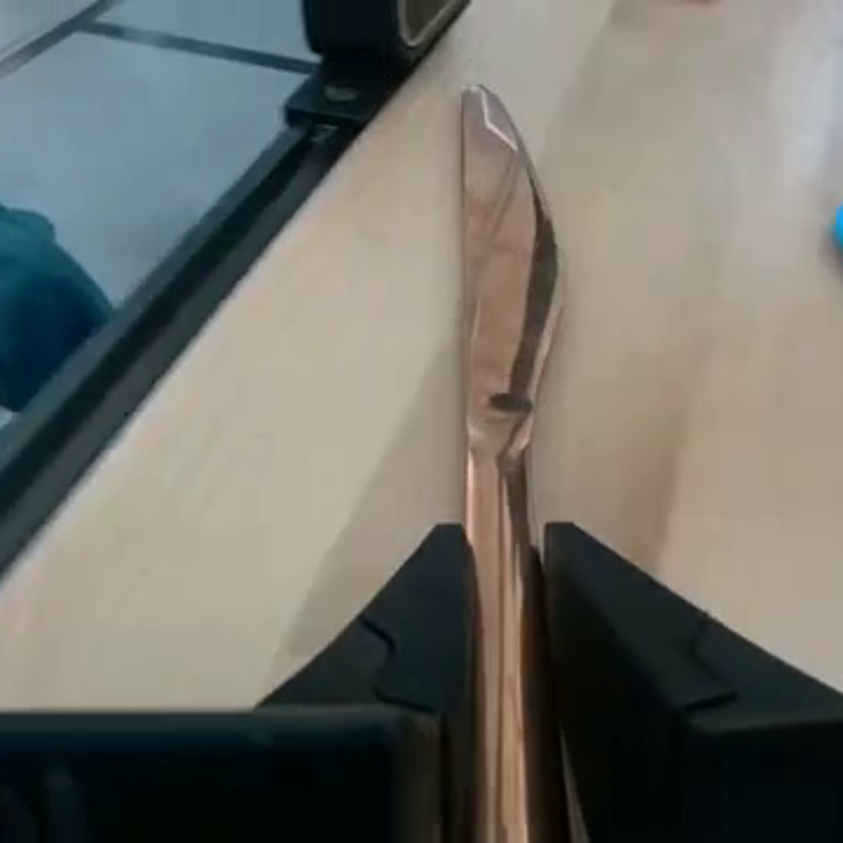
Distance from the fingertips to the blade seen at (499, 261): 5.9 centimetres.
